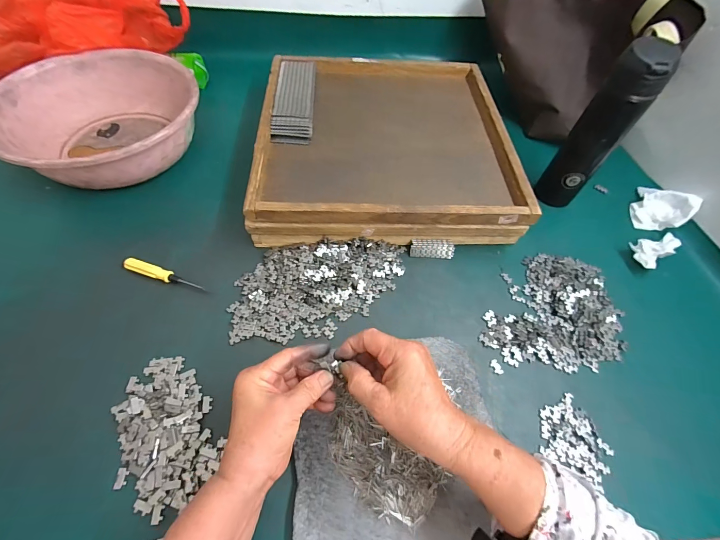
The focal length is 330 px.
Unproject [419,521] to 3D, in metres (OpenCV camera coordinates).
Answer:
(0.056, 0.239, 0.312)

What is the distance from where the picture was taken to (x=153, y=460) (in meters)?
0.330

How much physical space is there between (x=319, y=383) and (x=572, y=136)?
507mm

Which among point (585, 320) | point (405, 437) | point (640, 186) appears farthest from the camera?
point (640, 186)

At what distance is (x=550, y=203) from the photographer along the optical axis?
581 mm

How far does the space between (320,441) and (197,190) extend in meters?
0.425

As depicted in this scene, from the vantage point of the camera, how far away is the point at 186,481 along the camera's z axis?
32.2 centimetres

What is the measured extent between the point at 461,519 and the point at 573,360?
0.231m

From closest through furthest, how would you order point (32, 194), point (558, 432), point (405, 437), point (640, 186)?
point (405, 437) < point (558, 432) < point (32, 194) < point (640, 186)

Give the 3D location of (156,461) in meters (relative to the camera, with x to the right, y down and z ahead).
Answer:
(-0.203, 0.192, 0.329)

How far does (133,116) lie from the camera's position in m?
0.633

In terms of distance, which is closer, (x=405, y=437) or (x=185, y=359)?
(x=405, y=437)

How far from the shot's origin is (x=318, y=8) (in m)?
0.731

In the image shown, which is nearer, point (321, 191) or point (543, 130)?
point (321, 191)

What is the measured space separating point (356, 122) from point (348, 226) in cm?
21.5

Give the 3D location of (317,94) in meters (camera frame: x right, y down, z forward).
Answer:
(-0.074, -0.311, 0.583)

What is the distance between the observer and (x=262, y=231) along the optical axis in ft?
1.501

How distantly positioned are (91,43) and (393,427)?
0.779 meters

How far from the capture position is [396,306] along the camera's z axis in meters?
0.448

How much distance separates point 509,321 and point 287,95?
509mm

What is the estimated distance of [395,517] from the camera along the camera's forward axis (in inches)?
12.32

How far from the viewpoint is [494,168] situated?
525 millimetres

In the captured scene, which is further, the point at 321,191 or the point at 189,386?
the point at 321,191
